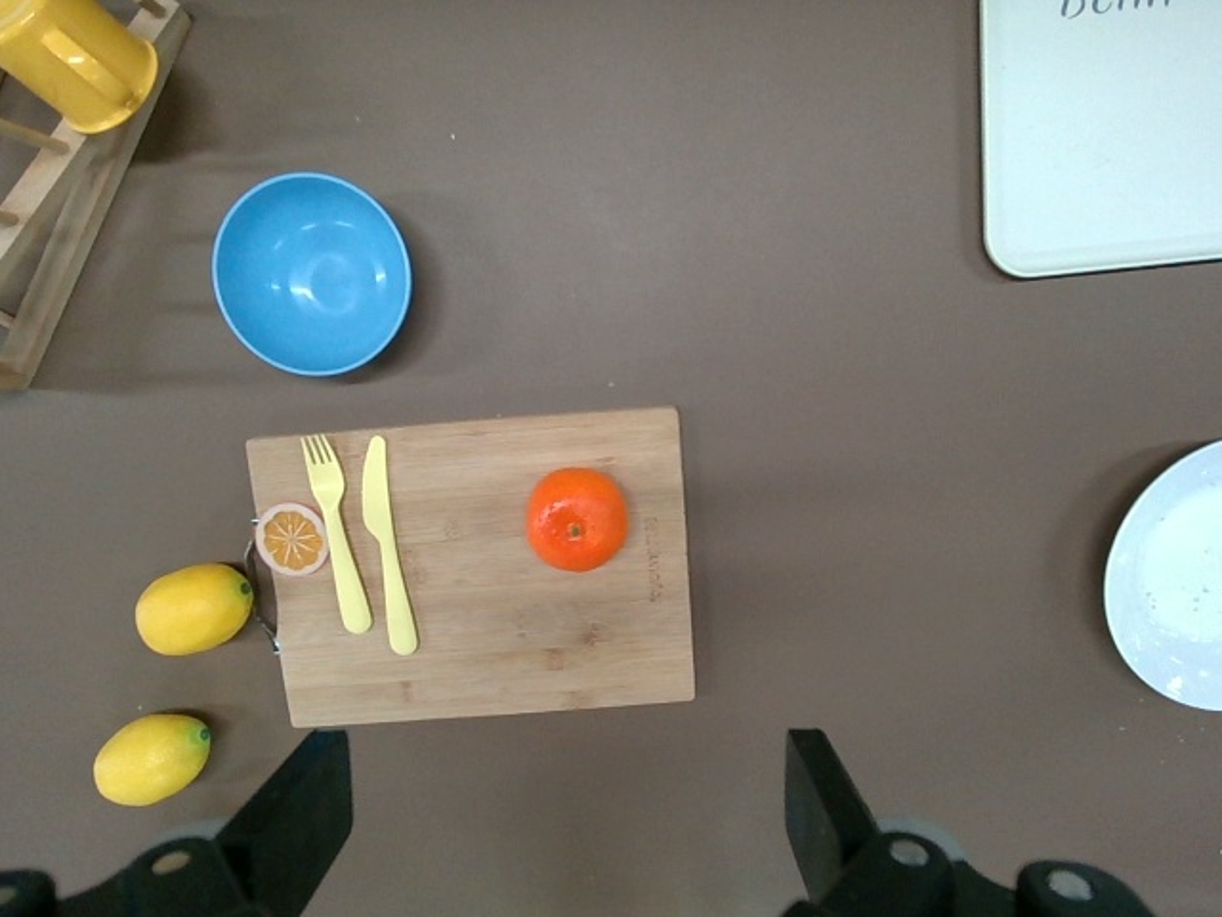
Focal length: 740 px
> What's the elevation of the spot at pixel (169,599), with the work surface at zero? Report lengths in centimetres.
5.0
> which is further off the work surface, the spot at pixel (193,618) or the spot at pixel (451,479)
spot at pixel (193,618)
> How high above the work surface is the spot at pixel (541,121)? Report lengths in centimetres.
0.0
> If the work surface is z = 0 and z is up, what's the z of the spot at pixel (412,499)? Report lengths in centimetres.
1.5
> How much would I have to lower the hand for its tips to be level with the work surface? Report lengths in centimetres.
41.7
